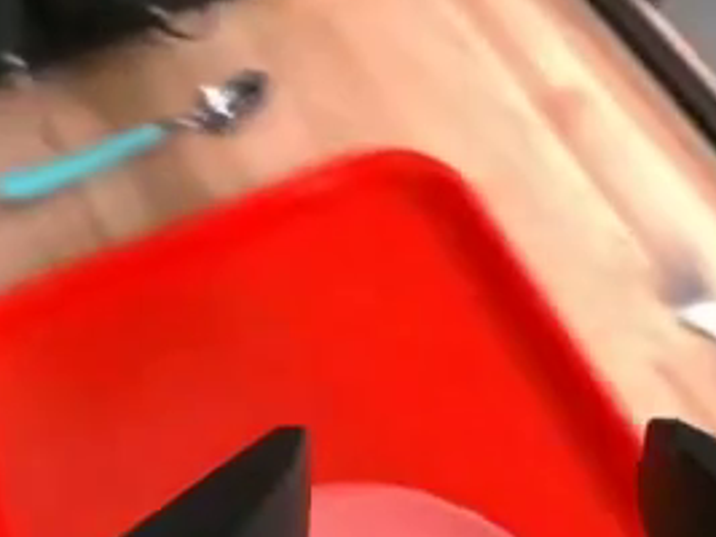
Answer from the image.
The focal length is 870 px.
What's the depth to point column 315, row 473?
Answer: 0.487 m.
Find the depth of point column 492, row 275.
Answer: 0.552 m.
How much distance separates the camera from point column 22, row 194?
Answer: 0.573 m.
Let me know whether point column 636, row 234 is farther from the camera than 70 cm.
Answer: No.
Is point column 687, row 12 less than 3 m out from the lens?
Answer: Yes.
